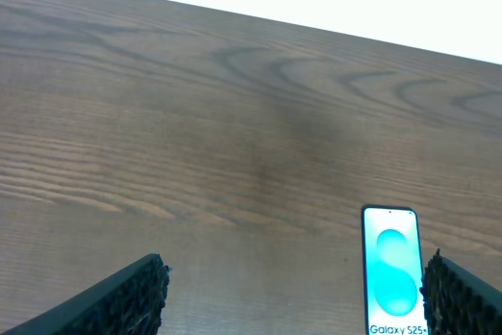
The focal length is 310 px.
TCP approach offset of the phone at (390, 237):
248 mm
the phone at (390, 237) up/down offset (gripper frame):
down 192 mm
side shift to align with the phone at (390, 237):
right 119 mm
